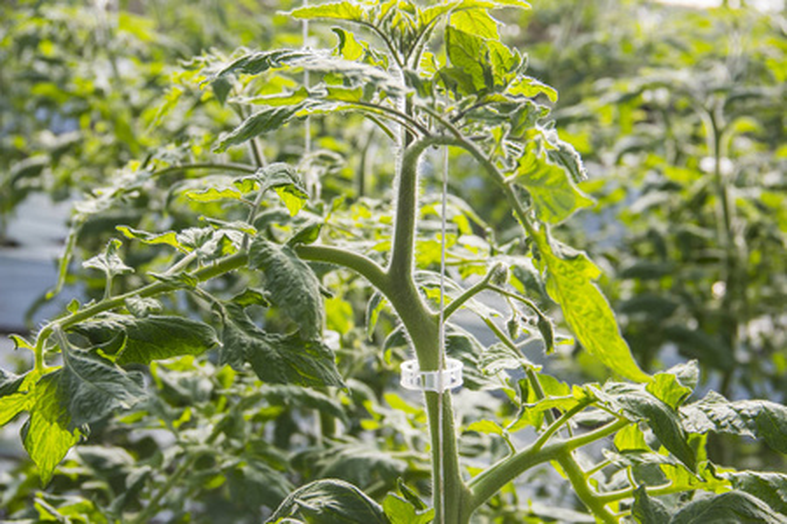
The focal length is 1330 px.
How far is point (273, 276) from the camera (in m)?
0.567
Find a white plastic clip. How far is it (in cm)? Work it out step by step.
Location: (431, 378)
Edges: (403, 378), (460, 376)
Apparent size = √((460 - 403)² + (378 - 376)²) = 57 px
Physical size ≈ 2.7 cm
Distance = focal length × physical size / apparent size = 1330 × 2.7 / 57 = 63.0 cm
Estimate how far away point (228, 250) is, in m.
0.610
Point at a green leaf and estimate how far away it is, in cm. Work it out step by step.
Location: (588, 310)
Edges: (541, 234), (632, 379)
Apparent size = √((632 - 541)² + (379 - 234)²) = 171 px
Physical size ≈ 7.2 cm
Distance = focal length × physical size / apparent size = 1330 × 7.2 / 171 = 56.0 cm
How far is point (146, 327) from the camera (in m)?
0.590
